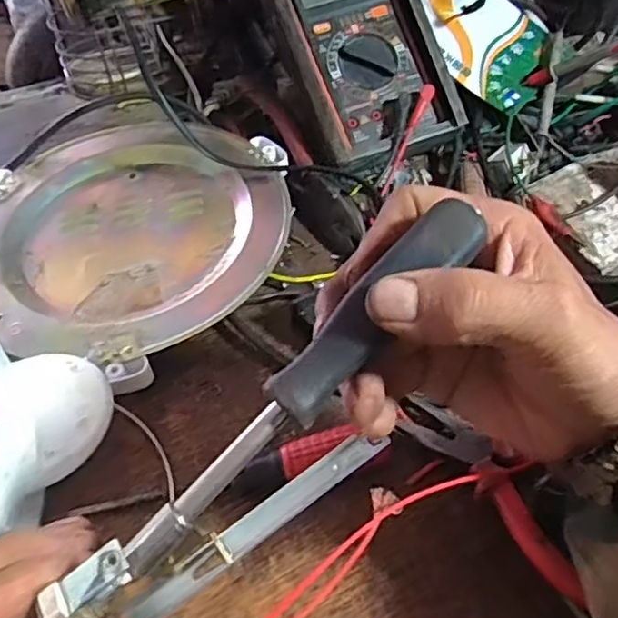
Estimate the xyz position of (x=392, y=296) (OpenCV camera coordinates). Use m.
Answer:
(0.027, -0.004, 0.204)

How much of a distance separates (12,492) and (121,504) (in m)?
0.05

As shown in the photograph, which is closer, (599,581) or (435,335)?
(435,335)

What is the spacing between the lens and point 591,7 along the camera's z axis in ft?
1.73

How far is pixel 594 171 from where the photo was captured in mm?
449

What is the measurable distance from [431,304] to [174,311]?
0.22m

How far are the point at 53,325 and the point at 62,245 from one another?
0.07 meters

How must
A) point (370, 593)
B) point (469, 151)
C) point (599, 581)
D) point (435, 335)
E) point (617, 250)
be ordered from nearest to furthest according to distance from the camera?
point (435, 335) → point (599, 581) → point (370, 593) → point (617, 250) → point (469, 151)

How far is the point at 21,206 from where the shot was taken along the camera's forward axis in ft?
1.48

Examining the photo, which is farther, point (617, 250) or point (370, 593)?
point (617, 250)

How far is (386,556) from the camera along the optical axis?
0.31 metres

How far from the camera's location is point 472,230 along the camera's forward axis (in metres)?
0.22

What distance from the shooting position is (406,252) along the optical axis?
217mm

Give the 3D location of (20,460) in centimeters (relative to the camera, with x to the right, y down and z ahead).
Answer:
(-12.6, 6.6, 30.0)

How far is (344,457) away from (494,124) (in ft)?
1.22

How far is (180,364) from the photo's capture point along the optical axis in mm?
381

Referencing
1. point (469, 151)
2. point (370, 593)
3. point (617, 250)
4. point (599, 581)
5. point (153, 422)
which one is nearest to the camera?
point (599, 581)

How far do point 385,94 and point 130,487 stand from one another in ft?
1.01

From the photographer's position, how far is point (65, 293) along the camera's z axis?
40.4 cm

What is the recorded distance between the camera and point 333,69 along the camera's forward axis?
455 mm

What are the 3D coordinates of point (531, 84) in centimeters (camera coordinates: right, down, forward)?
(18.0, -18.2, 48.5)

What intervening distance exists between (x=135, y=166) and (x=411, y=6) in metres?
0.24
